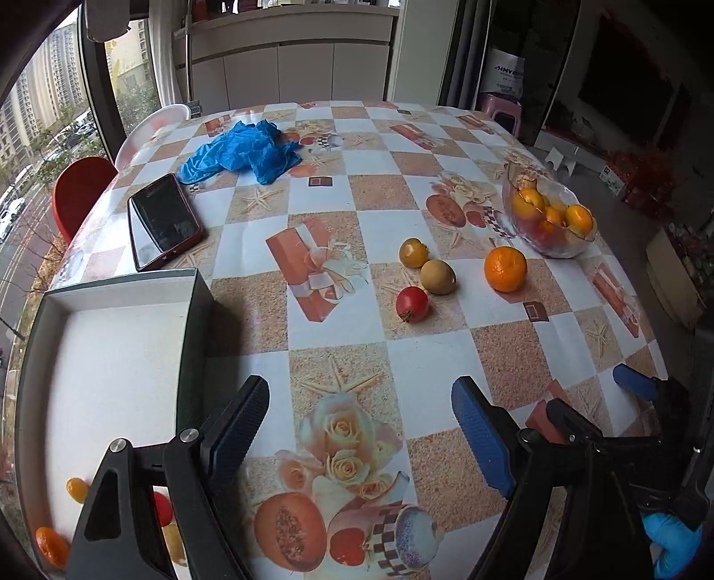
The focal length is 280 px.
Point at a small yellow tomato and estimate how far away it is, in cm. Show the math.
Position in the image: (414, 252)
Edge pixels: (402, 264), (424, 243)
Apparent size = √((424 − 402)² + (264 − 243)²) = 30 px
Real size ≈ 2.3 cm
Depth = focal length × real size ÷ apparent size = 280 × 2.3 ÷ 30 = 21.5 cm
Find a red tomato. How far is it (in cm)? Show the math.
Position in the image: (412, 304)
Edge pixels: (404, 288), (420, 321)
Apparent size = √((420 − 404)² + (321 − 288)²) = 37 px
Real size ≈ 2.4 cm
Depth = focal length × real size ÷ apparent size = 280 × 2.4 ÷ 37 = 18.2 cm
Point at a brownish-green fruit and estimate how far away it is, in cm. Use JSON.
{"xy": [437, 277], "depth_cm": 18.9}
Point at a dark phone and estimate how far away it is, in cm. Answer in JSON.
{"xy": [163, 221], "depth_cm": 22.0}
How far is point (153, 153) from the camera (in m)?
0.318
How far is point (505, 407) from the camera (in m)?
0.160
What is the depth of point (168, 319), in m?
0.172
